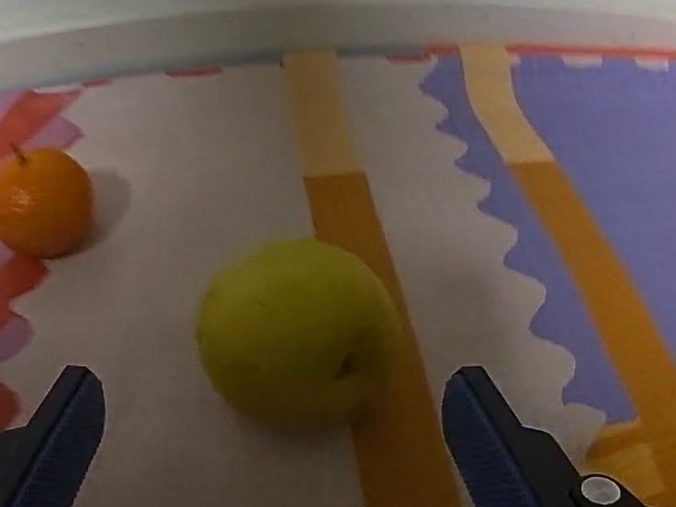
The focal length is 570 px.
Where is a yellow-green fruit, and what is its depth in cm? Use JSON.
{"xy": [298, 325], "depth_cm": 12.4}
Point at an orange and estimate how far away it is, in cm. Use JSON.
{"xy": [41, 196], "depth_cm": 18.2}
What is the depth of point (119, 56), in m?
0.26
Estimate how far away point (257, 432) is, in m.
0.15
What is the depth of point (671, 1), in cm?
26.1
